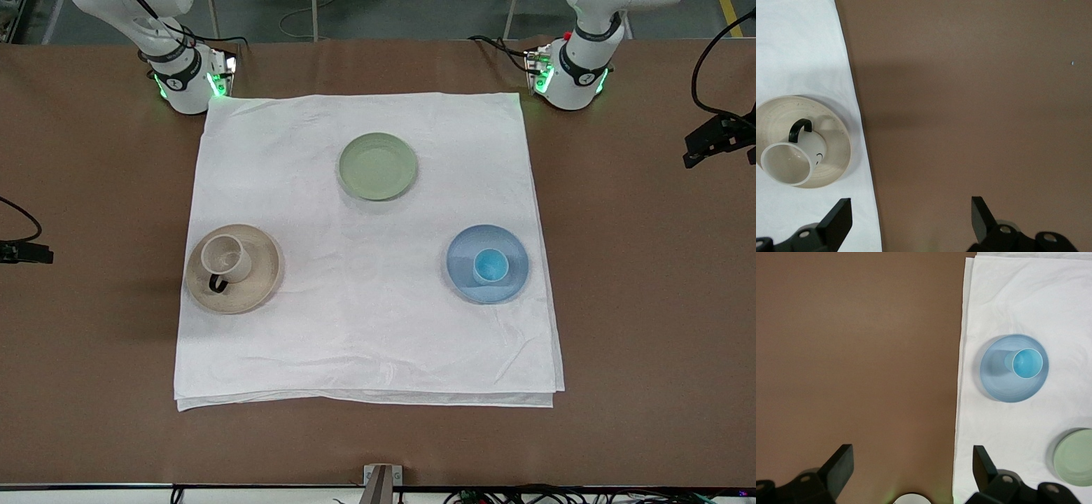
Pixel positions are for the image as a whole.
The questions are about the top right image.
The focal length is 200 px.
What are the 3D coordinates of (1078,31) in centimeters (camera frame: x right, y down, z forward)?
(31.8, -19.8, 42.0)

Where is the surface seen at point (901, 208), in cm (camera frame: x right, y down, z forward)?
(-6.6, 22.5, 55.6)

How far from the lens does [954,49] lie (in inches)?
16.67

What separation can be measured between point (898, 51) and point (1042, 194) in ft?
1.747

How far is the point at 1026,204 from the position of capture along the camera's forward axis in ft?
1.859

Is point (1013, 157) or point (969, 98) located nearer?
point (969, 98)

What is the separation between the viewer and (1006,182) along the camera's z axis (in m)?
0.539

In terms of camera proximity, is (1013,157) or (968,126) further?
(1013,157)

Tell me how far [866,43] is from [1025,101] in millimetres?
374

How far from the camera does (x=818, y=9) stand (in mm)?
385

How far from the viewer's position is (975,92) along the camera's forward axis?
0.455 meters

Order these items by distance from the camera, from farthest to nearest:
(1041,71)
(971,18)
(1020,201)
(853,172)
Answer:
(1020,201) → (853,172) → (1041,71) → (971,18)

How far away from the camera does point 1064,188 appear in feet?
1.814

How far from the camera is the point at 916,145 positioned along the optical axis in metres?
0.494

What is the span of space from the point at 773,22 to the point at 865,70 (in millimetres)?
190

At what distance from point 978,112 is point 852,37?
316 mm

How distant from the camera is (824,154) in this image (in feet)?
1.488
